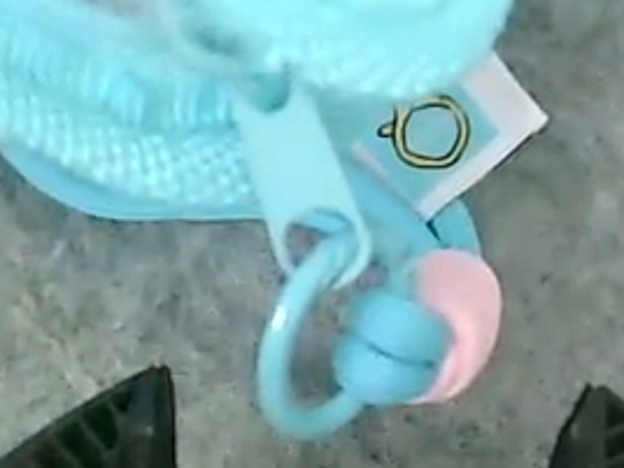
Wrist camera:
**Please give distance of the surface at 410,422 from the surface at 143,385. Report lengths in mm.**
55

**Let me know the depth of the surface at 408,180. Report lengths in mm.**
171

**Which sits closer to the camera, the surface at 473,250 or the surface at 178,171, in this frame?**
surface at 178,171

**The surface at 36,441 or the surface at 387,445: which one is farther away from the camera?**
surface at 387,445

